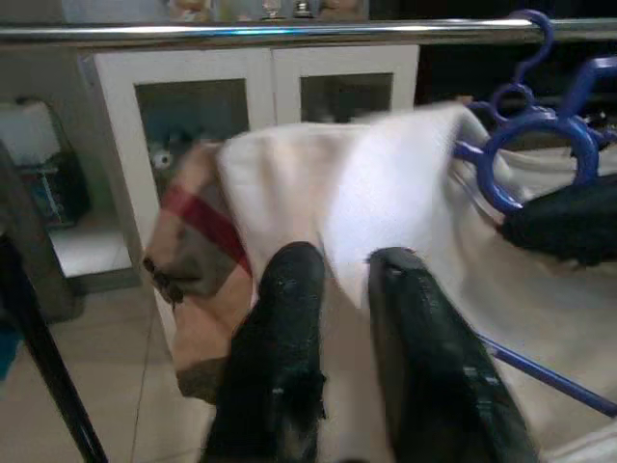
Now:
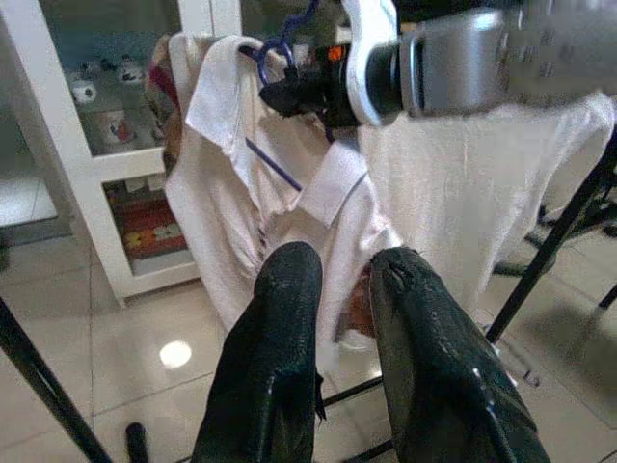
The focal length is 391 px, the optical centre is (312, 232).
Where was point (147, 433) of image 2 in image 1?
out of view
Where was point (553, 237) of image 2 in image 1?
out of view
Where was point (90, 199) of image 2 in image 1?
hidden
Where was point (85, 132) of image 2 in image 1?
[158, 194]
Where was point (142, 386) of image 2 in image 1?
[183, 441]
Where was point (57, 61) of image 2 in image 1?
[141, 134]
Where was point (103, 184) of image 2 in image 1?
hidden
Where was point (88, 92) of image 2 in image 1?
[164, 159]
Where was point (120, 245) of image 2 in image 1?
hidden
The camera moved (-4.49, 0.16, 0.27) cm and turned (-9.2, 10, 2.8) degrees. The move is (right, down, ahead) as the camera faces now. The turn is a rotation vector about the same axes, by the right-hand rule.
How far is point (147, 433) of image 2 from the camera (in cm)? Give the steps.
Match in image 1: out of view, so can't triangulate
Estimated depth ~ 84.5 cm
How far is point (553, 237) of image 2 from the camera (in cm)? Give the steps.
Match in image 1: out of view, so can't triangulate
Estimated depth ~ 70.9 cm
